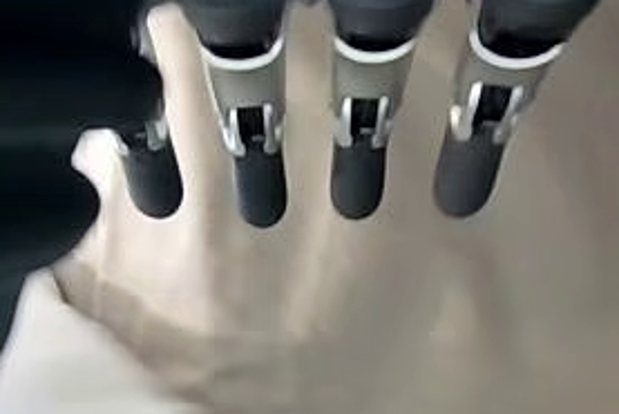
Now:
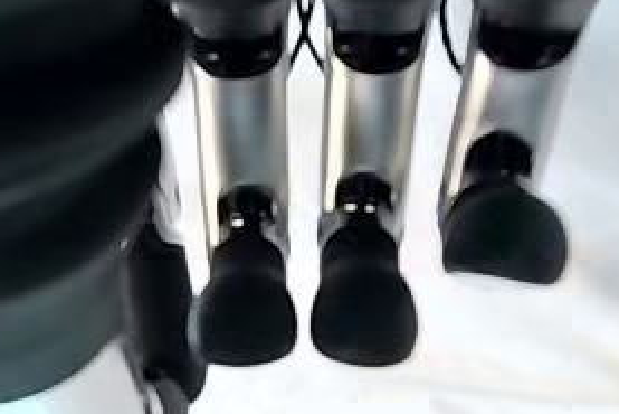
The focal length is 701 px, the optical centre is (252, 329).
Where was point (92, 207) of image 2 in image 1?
on the gripper
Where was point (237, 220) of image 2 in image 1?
moved
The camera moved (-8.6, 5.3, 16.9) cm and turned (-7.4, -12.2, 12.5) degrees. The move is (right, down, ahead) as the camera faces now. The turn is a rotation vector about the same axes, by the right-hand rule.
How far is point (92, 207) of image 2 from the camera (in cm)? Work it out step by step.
In image 1: it moves with the camera, so can't triangulate
Depth ≈ 6.9 cm
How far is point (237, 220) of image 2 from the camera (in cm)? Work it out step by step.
In image 1: it moved, so can't triangulate
Depth ≈ 14.9 cm
